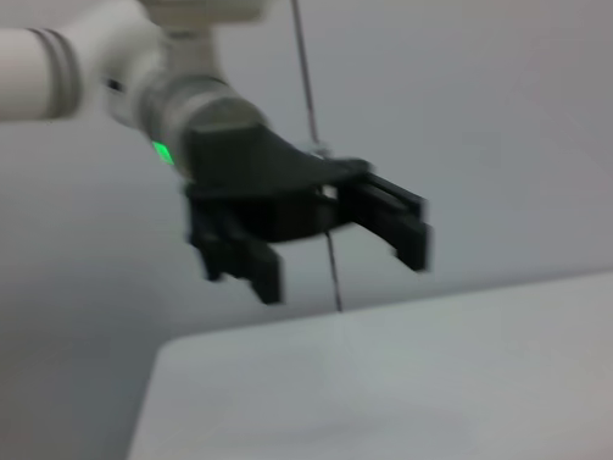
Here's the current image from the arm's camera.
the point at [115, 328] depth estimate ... 81 centimeters.
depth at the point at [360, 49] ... 73 centimeters.
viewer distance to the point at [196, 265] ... 79 centimeters.
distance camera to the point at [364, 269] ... 80 centimeters.
